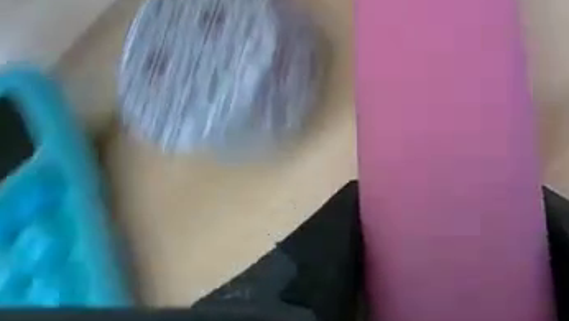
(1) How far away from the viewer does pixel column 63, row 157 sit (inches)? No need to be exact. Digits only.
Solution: 9
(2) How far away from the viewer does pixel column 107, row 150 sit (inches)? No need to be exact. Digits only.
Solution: 9
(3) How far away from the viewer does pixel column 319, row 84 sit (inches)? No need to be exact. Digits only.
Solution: 7
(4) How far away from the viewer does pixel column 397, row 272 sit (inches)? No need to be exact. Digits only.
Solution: 3
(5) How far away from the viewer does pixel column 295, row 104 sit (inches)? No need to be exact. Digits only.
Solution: 7
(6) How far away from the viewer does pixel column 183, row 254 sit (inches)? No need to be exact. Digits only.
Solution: 8
